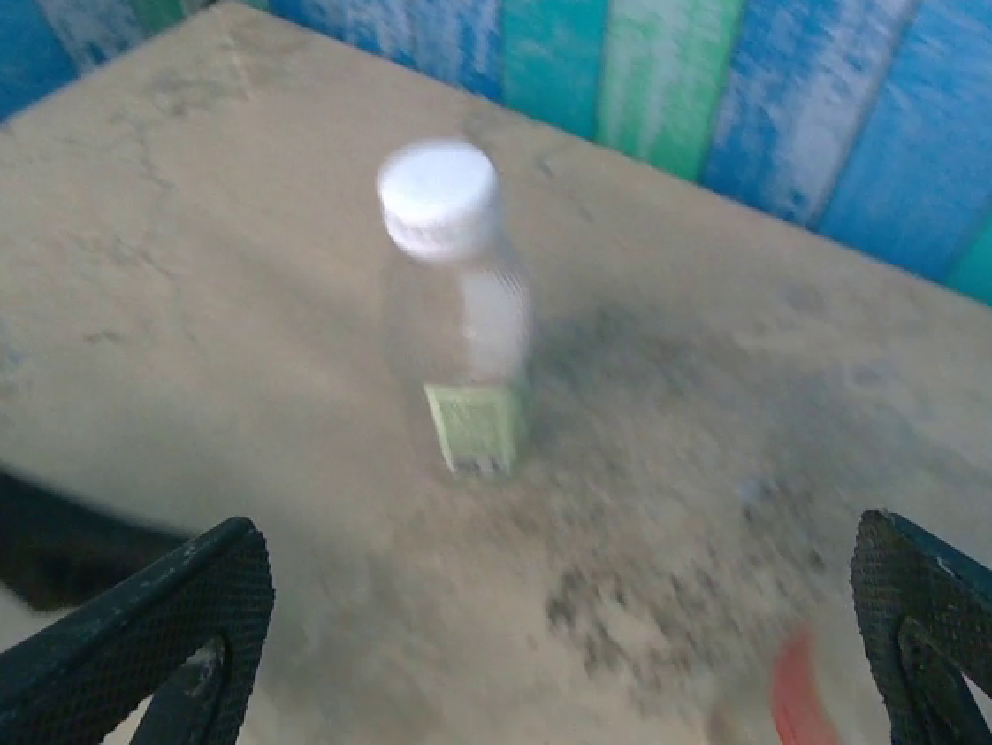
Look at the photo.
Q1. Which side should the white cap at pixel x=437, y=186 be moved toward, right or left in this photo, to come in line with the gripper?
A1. Right.

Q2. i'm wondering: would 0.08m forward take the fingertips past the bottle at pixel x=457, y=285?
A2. No.

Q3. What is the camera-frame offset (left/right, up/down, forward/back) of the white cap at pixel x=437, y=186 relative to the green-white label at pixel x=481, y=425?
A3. 0.007m to the left, then 0.090m up, then 0.074m back.

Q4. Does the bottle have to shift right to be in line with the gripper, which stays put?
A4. Yes.

